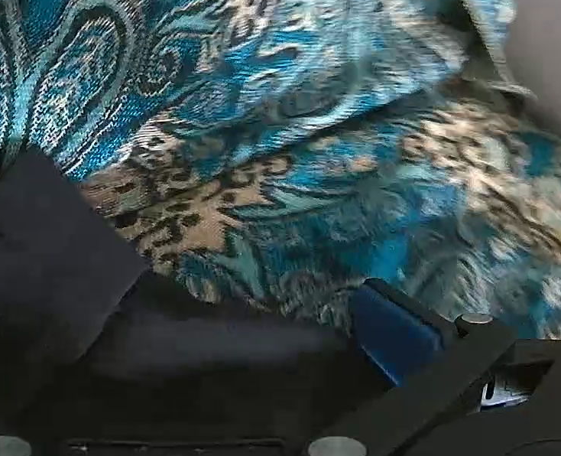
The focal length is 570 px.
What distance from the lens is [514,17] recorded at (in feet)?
0.758

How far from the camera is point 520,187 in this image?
21.7 centimetres

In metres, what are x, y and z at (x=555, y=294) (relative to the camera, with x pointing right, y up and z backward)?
(0.102, -0.027, -0.193)

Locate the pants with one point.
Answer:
(45, 245)

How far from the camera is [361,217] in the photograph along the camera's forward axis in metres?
0.186

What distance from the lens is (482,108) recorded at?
238 millimetres

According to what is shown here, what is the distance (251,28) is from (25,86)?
0.076 m

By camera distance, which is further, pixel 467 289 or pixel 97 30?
pixel 467 289

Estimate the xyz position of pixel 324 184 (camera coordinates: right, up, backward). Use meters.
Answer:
(0.015, 0.014, -0.191)

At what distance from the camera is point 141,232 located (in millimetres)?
173

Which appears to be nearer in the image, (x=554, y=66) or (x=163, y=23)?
(x=163, y=23)

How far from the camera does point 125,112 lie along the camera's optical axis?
159 mm

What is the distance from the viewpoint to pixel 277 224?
182 mm

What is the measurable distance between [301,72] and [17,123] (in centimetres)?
10.6

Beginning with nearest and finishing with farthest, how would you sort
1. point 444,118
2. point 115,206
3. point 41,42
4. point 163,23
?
1. point 41,42
2. point 163,23
3. point 115,206
4. point 444,118

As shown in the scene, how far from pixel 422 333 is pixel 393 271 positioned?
0.219 feet

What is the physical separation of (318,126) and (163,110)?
58 mm

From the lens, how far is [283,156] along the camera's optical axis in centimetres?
19.4
